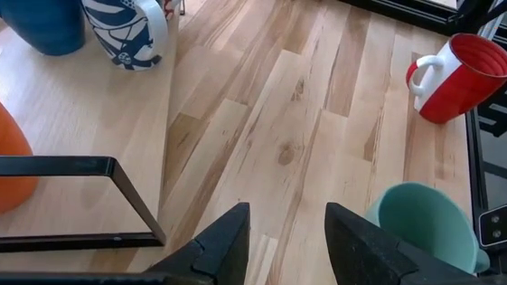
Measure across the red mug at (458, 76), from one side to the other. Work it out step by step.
Physical size ≈ 9.1 cm
Opposite edges: (441, 49), (477, 104)
Apparent size = sqrt((477 - 441)^2 + (104 - 49)^2) = 66 px
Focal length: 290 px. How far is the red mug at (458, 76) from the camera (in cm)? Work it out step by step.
Distance = focal length * physical size / apparent size = 290 * 9.1 / 66 = 40.0 cm
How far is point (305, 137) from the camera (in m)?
0.400
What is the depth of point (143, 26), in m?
0.303
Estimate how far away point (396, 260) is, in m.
0.065
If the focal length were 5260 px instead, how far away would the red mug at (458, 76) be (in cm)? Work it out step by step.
Distance = focal length * physical size / apparent size = 5260 * 9.1 / 66 = 725.2 cm
